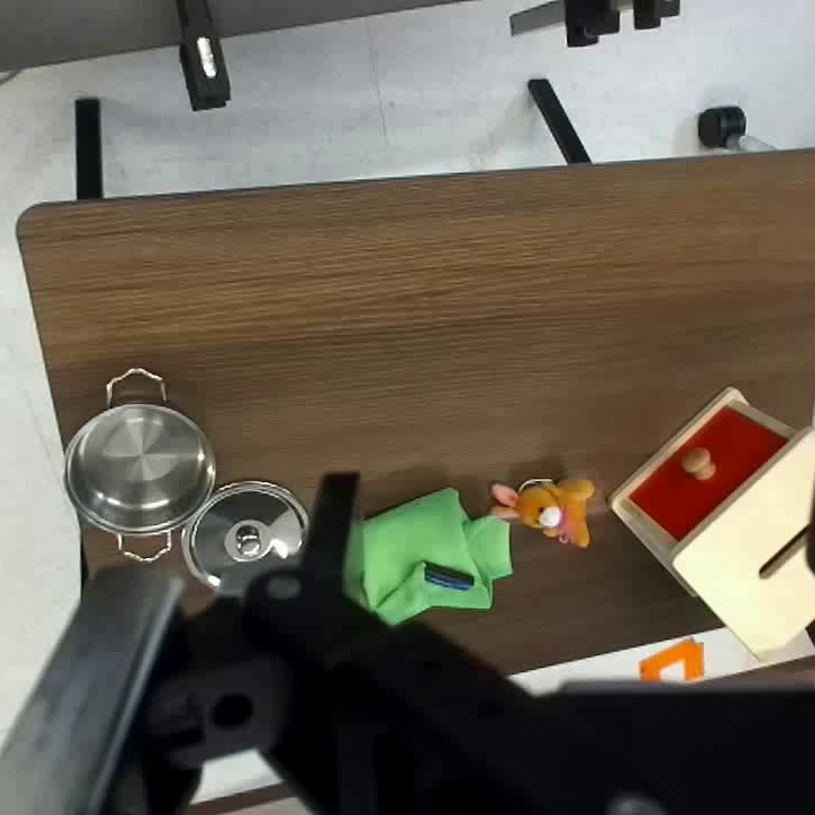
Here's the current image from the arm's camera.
At what distance from the camera does the metal pot at (136,456) appear?
approx. 60.4cm
What's the grasp width for the metal pot at (136,456)?
approx. 10.0cm
Length of the straight line joining the metal pot at (136,456) and the orange plush toy at (548,505)?
approx. 32.0cm
